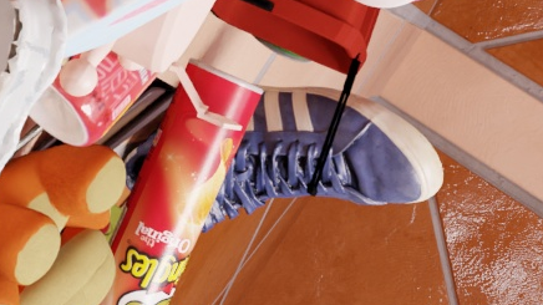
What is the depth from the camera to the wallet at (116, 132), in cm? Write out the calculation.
Edge pixels: (21, 149), (171, 95)
Physical span across the line of sight ≈ 10.1 cm
Span in pixels = √((171 − 21)² + (149 − 95)²) = 159 px
Focal length ≈ 1140 px
Depth = focal length × physical span / span in pixels = 1140 × 10.1 / 159 = 72.4 cm
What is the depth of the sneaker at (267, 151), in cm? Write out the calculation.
Edge pixels: (126, 179), (427, 139)
Physical span across the line of sight ≈ 22.4 cm
Span in pixels = √((427 − 126)² + (179 − 139)²) = 304 px
Depth = focal length × physical span / span in pixels = 1140 × 22.4 / 304 = 84.0 cm
